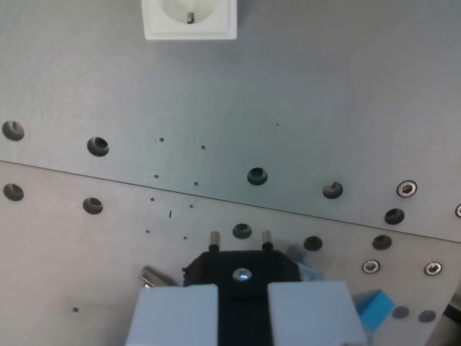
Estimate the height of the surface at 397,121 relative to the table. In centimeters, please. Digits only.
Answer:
0.0
